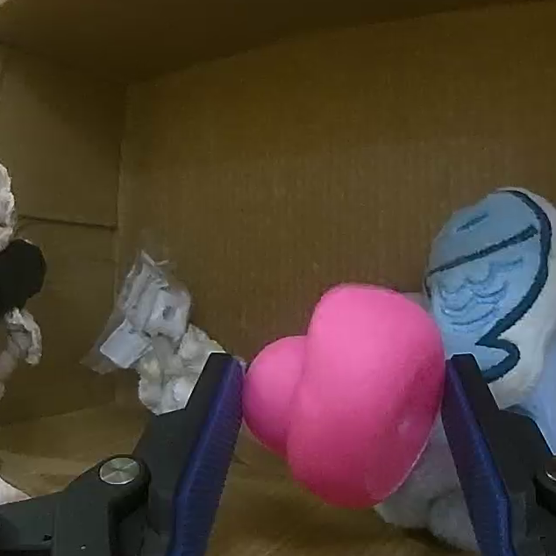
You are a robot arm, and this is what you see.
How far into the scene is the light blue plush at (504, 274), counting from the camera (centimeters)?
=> 12.9cm
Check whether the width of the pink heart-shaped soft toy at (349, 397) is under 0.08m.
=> Yes
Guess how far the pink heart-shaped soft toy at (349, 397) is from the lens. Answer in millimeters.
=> 93mm
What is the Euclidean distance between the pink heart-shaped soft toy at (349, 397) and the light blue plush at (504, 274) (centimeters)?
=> 5.6cm
